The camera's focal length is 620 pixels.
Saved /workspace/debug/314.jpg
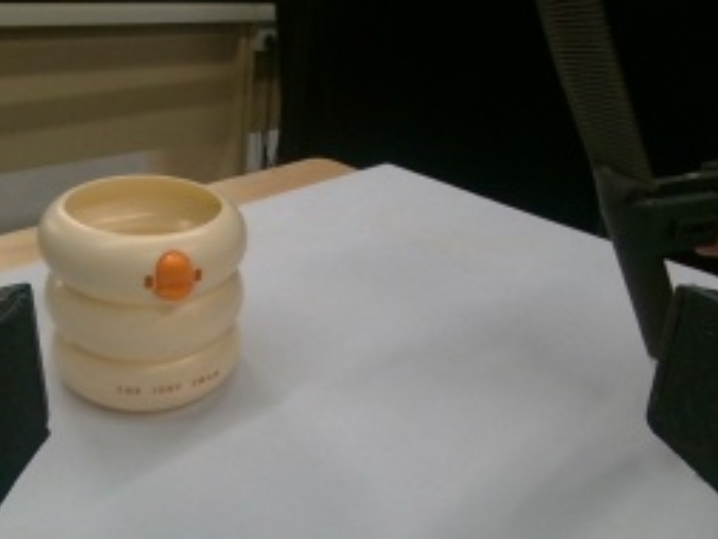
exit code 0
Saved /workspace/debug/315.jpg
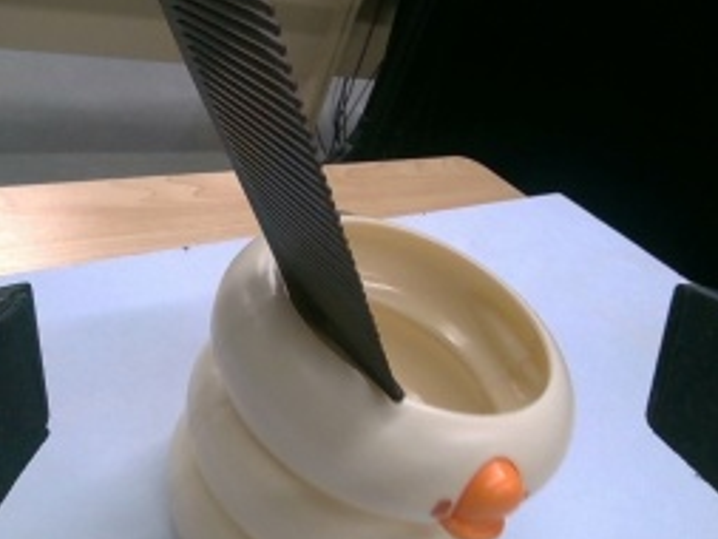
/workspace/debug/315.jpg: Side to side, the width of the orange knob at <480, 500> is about 2.0 cm.
